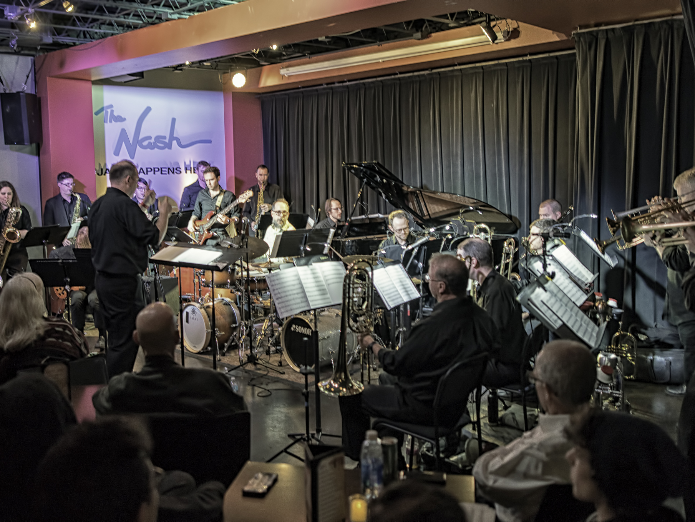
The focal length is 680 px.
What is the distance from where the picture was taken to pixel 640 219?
356 cm

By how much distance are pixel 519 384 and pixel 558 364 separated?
2.25m

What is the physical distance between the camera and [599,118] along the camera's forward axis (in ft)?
21.7

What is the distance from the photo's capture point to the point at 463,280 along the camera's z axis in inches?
142

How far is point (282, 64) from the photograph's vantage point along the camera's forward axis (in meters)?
11.1

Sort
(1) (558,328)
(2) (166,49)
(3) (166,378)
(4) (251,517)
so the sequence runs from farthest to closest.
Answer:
(2) (166,49)
(1) (558,328)
(3) (166,378)
(4) (251,517)

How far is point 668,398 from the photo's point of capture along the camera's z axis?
537cm

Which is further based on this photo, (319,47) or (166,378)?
(319,47)

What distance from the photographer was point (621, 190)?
6.58 meters

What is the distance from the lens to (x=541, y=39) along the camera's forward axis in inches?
296

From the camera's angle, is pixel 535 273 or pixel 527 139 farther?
pixel 527 139

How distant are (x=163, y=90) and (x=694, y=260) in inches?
385

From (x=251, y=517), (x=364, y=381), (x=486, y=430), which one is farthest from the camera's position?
(x=364, y=381)

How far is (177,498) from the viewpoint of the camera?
2.15 metres

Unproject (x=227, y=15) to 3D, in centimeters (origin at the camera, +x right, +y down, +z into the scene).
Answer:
(-127, -259, 727)

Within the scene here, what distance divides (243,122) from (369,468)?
10764 millimetres

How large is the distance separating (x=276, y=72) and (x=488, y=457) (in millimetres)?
9981

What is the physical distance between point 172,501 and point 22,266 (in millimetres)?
7540

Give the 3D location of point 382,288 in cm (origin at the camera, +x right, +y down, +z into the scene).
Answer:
(24, 18, 449)

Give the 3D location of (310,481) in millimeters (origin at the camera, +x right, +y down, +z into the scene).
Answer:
(-110, 656, 2031)

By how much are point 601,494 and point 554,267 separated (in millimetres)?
3358

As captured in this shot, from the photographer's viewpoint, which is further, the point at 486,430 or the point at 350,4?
the point at 350,4

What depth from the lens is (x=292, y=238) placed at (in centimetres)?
632
